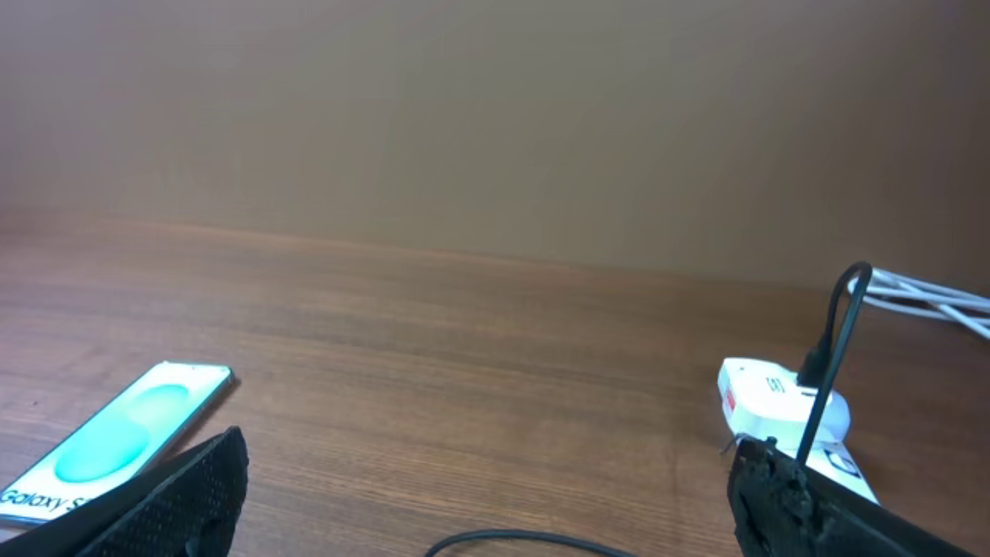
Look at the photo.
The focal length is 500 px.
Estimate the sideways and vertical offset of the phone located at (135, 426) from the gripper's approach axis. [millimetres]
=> left 245mm; down 163mm
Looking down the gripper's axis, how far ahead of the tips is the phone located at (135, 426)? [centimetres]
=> ~19.4cm
